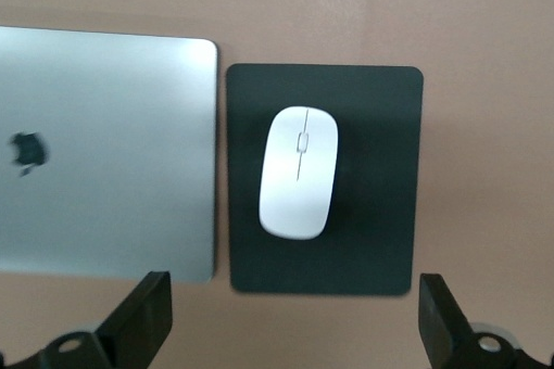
> If I poke the silver laptop on its right side, will it slide toward the centre of the photo?
no
> If this photo were rotated 90 degrees clockwise, would the silver laptop end up below or above the white mouse?
above
